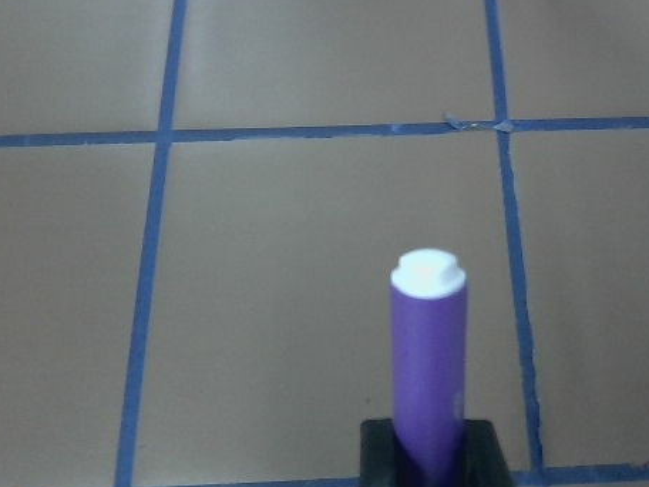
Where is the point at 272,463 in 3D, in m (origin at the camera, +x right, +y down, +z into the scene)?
(-0.030, 0.131, 0.400)

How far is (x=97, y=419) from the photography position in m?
0.42

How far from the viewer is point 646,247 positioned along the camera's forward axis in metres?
0.44

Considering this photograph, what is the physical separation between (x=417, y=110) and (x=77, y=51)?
0.27 metres

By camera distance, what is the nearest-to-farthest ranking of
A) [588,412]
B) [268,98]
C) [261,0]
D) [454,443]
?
[454,443] < [588,412] < [268,98] < [261,0]

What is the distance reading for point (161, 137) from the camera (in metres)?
0.50

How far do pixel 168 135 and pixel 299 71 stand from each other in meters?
0.11

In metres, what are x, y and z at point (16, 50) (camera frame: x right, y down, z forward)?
(-0.244, -0.154, 0.540)

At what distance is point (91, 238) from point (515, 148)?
12.16 inches

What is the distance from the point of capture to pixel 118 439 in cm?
41.2

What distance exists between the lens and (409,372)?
141mm

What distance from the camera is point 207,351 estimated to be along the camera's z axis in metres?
0.43

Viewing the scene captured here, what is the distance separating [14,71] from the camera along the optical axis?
0.53 m

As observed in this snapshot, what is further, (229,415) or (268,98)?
(268,98)

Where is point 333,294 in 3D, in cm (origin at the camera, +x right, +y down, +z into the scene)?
(0.6, 3.4, 44.1)

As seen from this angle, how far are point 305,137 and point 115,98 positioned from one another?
0.15m

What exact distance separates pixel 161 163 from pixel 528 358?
29.1 centimetres

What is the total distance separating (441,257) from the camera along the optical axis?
0.450 feet

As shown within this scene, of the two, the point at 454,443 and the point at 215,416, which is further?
the point at 215,416

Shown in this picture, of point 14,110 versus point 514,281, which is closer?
point 514,281

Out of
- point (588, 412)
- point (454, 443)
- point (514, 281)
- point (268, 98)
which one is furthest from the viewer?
point (268, 98)

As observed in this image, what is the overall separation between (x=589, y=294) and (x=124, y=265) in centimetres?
31.4

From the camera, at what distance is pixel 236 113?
504 mm
